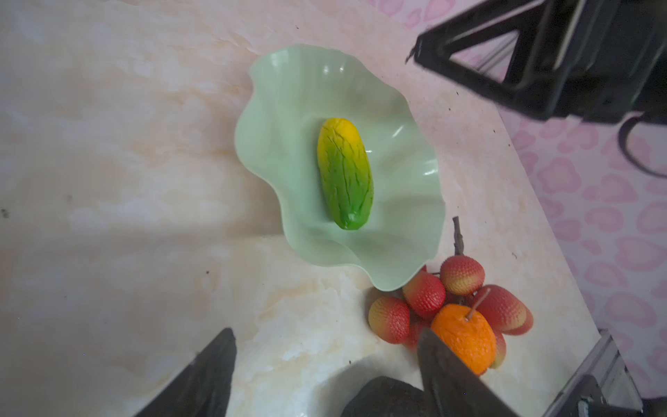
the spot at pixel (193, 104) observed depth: 8 inches
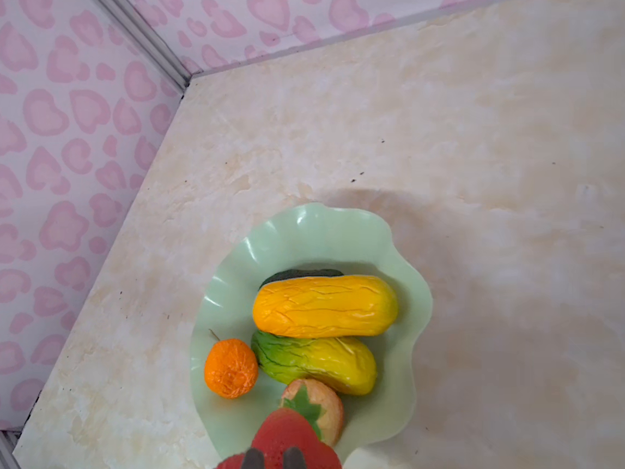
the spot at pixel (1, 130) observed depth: 22 inches
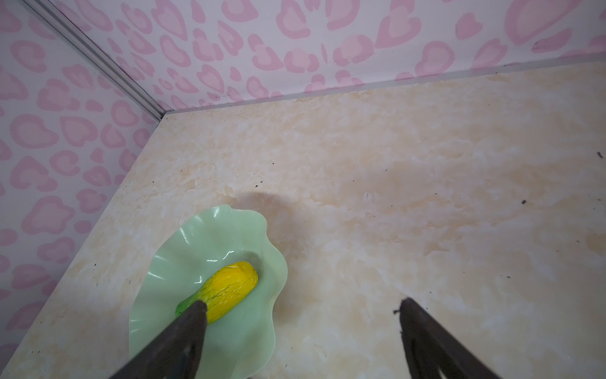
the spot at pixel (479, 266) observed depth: 9 inches
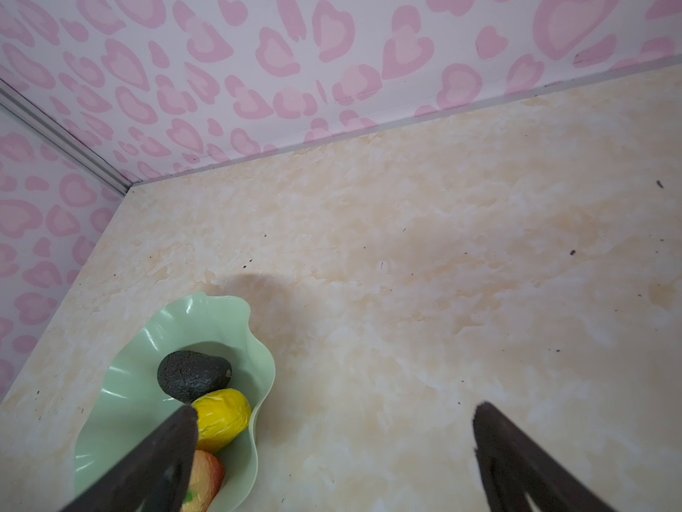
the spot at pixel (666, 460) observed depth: 7 inches
